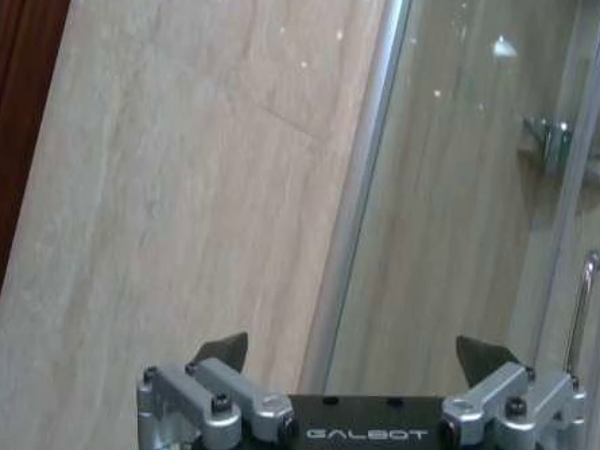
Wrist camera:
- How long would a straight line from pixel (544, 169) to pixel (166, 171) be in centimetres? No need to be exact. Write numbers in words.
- fifty-one centimetres
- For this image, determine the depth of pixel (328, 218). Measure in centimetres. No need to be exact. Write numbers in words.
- seventy-nine centimetres
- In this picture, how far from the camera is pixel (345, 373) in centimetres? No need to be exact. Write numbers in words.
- seventy-six centimetres
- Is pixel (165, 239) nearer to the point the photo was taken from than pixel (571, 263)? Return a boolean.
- false
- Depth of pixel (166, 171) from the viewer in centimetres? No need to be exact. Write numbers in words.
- sixty centimetres
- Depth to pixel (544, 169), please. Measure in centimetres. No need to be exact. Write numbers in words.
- fifty-seven centimetres
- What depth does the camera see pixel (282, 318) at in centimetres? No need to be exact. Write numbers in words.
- seventy-six centimetres
